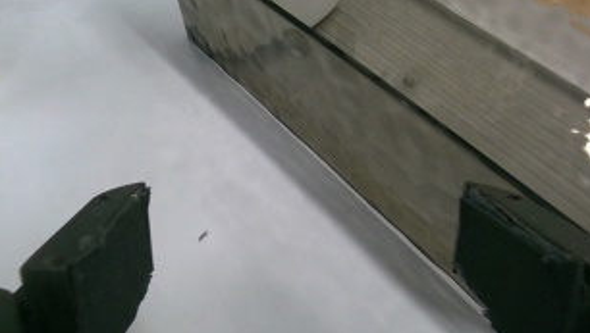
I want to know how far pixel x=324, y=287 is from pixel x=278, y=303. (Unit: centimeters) 2.2cm.
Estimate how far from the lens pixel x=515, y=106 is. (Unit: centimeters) 24.8cm.
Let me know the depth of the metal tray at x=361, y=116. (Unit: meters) 0.171m.
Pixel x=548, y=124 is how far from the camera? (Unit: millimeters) 241mm.
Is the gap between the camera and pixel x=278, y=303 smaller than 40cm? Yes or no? Yes.
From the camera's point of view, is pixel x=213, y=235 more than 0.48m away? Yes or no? No.
